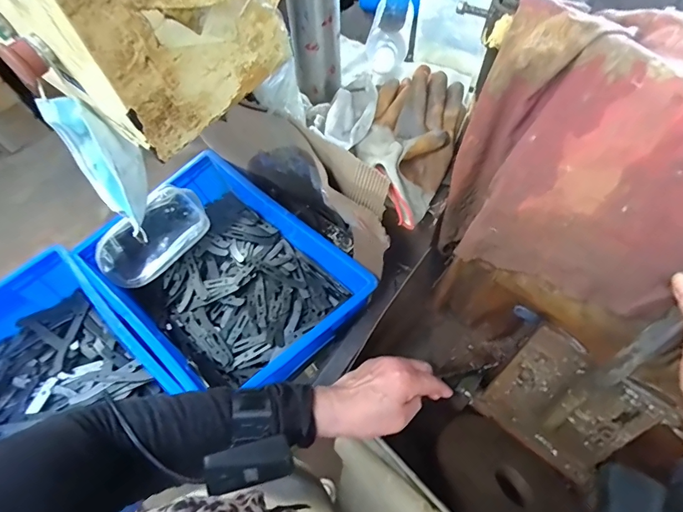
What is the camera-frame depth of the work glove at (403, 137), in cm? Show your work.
Edge pixels: (459, 83), (400, 225)
True span across the view ≈ 19.8 cm
Span in pixels = √((459 − 400)² + (225 − 83)²) = 154 px
Focal length ≈ 410 px
Distance = focal length × true span / span in pixels = 410 × 19.8 / 154 = 52.7 cm
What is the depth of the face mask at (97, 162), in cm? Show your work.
Edge pixels: (42, 94), (146, 240)
True span across the view ≈ 20.7 cm
Span in pixels = √((146 − 42)² + (240 − 94)²) = 179 px
Distance = focal length × true span / span in pixels = 410 × 20.7 / 179 = 47.4 cm
